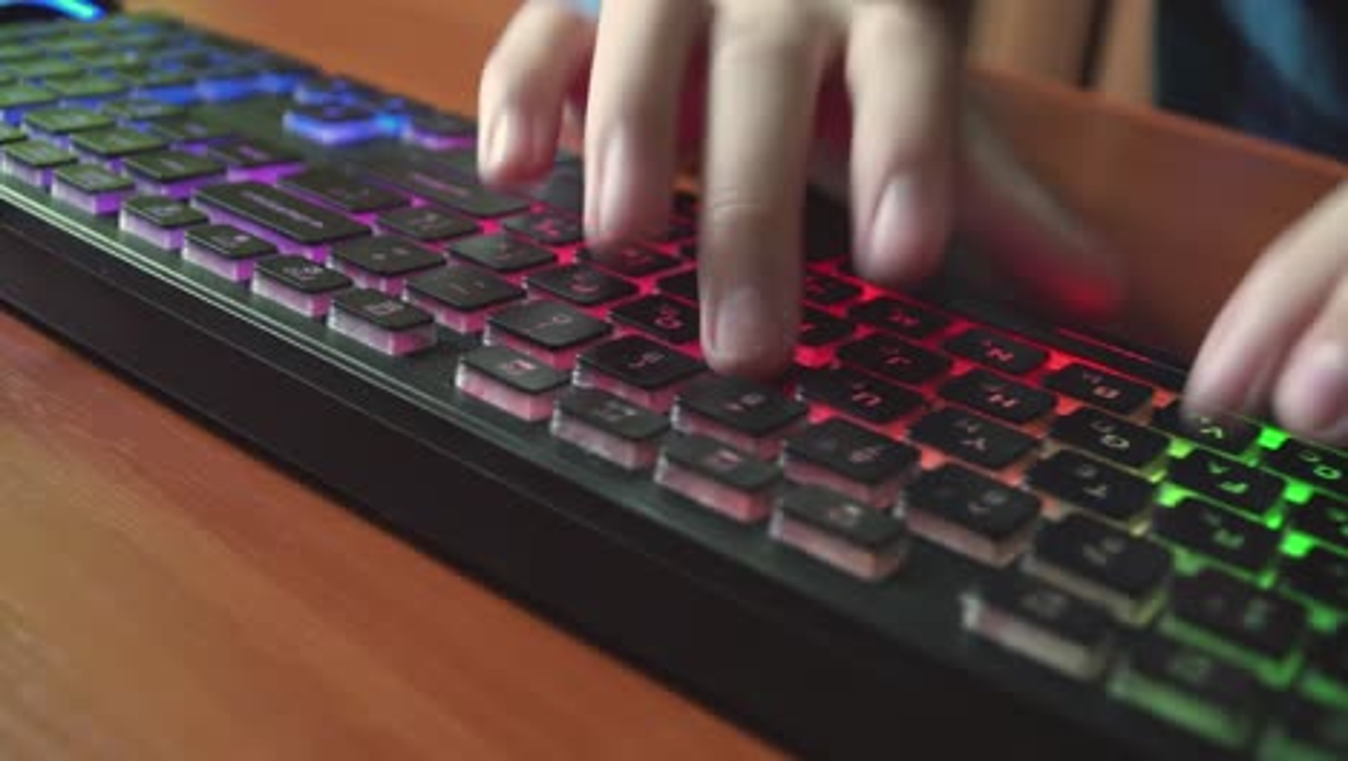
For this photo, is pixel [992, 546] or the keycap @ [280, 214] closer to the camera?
pixel [992, 546]
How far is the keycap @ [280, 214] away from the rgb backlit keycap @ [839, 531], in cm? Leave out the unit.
11.3
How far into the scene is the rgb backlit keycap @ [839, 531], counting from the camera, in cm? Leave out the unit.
22.1
